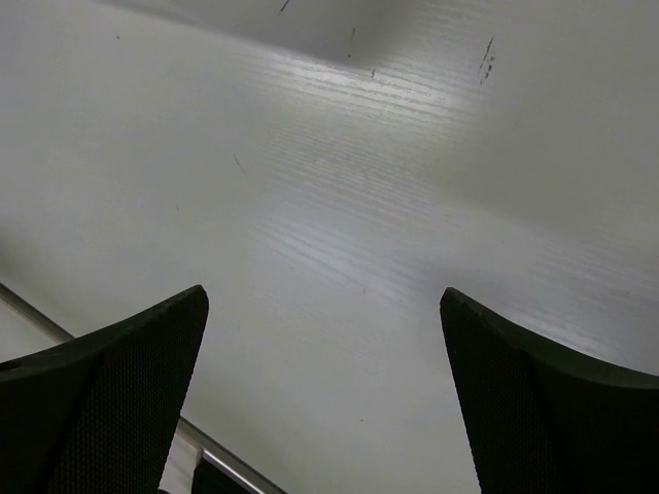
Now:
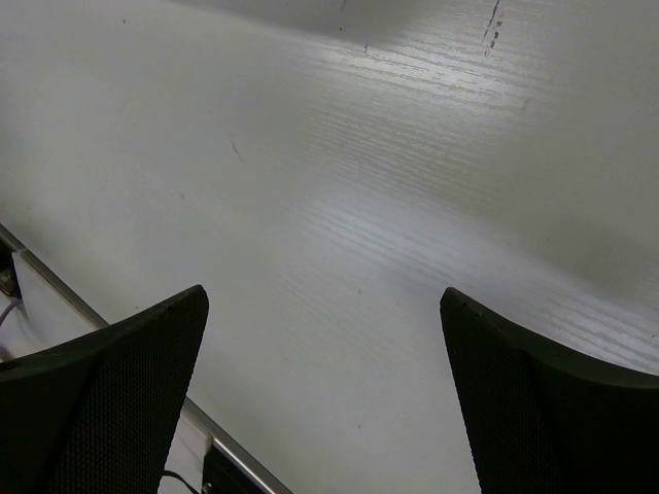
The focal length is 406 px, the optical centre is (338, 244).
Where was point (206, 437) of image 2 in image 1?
[196, 451]
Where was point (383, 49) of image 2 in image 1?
[389, 75]
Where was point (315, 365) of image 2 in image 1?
[318, 366]
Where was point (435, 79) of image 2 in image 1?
[436, 102]
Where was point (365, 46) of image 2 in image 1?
[372, 72]
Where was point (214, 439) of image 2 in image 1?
[205, 453]
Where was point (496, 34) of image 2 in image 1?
[490, 67]
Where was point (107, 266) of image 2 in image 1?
[85, 282]
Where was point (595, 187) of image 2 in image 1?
[574, 193]
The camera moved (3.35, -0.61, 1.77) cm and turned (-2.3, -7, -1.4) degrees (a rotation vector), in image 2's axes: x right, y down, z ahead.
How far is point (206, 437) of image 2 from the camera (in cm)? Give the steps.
In image 1: (196, 451)
Lens distortion: small
With the camera's turn undone = (196, 451) rotated by (2.3, 7, 1.4) degrees = (247, 421)
Parallax in x = 247 - 206 = 41 px
Pixels from centre = 247 - 338 = -91 px
Depth = (focal length * move right - pixels from centre * move ahead) / parallax = (406 * 3.35 - (-91) * 1.77) / 41 = (1360.1 - (-161.07)) / 41 = 1521.17 / 41 = 37.1 cm
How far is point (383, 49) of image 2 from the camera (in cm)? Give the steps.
In image 1: (389, 75)
Lens distortion: small
With the camera's turn undone = (389, 75) rotated by (2.3, 7, 1.4) degrees = (446, 53)
Parallax in x = 446 - 383 = 63 px
Pixels from centre = 446 - 338 = 108 px
Depth = (focal length * move right - pixels from centre * move ahead) / parallax = (406 * 3.35 - 108 * 1.77) / 63 = (1360.1 - 191.16) / 63 = 1168.94 / 63 = 18.6 cm
